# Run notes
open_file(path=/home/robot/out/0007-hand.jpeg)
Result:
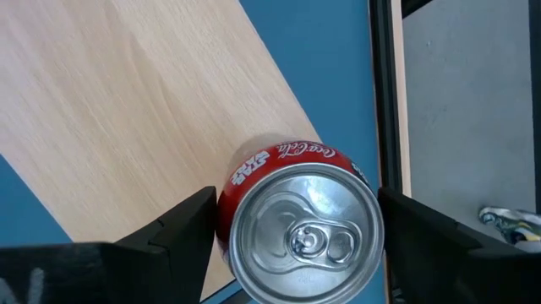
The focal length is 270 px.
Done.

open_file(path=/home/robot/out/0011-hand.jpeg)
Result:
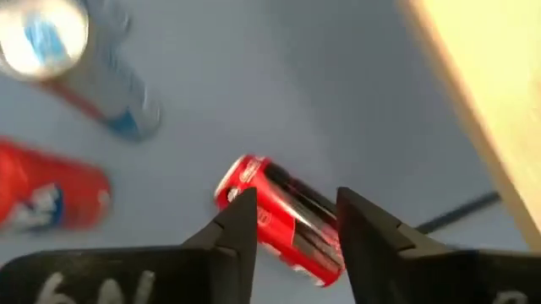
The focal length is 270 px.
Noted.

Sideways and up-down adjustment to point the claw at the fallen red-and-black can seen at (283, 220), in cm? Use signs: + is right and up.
-0.4, -4.7
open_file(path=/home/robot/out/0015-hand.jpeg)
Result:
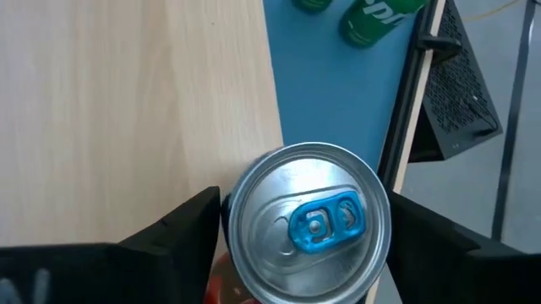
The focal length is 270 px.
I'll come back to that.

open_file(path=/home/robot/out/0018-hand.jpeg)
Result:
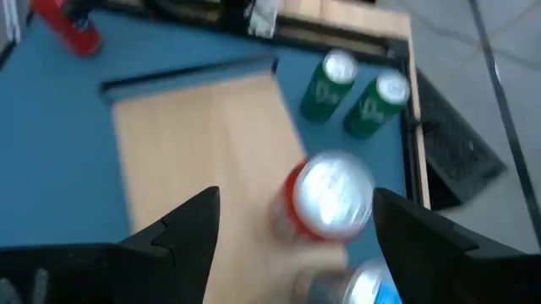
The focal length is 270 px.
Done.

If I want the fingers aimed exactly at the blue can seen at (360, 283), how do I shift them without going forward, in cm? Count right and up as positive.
3.8, -6.6
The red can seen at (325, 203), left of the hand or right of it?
right
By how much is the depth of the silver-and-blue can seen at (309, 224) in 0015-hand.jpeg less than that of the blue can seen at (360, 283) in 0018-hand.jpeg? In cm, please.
6.4
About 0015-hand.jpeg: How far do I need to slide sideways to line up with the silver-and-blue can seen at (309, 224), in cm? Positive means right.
0.1
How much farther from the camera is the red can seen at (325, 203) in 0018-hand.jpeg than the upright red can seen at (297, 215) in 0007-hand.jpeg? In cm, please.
9.1
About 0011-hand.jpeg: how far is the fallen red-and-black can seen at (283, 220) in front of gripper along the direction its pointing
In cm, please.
5.4
